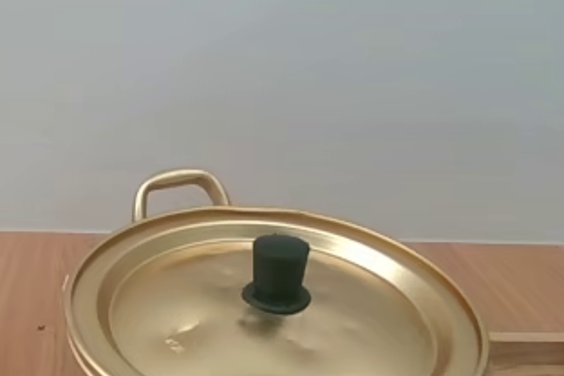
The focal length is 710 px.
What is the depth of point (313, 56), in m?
0.439
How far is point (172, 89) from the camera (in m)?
0.447
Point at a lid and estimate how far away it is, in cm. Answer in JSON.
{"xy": [255, 326], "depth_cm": 27.0}
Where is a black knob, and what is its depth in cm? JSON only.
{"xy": [275, 290], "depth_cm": 27.6}
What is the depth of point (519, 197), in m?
0.498
